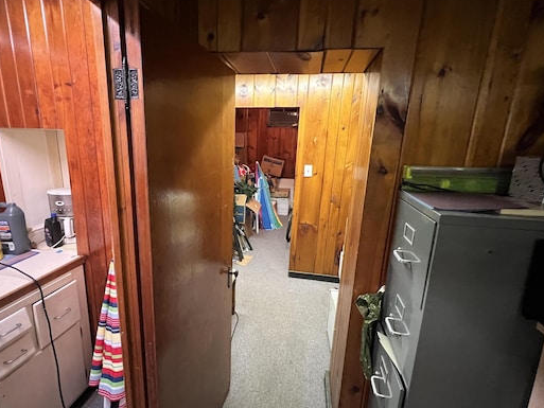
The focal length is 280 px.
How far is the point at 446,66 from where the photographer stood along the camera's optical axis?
1.10 m

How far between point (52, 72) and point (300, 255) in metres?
2.80

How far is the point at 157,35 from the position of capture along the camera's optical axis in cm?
76

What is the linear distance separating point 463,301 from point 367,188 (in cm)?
53

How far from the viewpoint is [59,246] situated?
163 centimetres

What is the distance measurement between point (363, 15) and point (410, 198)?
2.33 feet

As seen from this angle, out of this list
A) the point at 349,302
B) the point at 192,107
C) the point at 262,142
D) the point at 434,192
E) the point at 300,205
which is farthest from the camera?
the point at 262,142

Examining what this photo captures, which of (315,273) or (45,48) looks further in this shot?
(315,273)

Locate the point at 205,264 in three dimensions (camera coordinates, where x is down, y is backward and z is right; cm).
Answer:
(28, -126, -31)

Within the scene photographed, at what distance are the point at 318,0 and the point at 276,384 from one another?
7.21 ft

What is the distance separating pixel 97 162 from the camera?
1404mm

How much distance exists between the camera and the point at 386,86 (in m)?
1.13

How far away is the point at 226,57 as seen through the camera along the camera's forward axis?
1.25 meters

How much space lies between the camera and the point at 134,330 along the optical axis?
883 millimetres

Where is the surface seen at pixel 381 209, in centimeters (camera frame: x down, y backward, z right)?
(2, -125, 47)

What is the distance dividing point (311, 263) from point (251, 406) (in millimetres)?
1810

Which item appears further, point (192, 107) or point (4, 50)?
point (4, 50)

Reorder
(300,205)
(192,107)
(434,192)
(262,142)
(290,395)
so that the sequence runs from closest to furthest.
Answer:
(192,107) → (434,192) → (290,395) → (300,205) → (262,142)

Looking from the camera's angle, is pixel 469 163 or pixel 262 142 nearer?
pixel 469 163

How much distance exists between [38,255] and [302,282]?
8.45ft

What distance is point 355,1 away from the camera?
3.52 ft

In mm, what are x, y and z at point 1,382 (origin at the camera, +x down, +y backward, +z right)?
(776, -1107, -1179)

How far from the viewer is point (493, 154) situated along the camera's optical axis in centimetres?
116
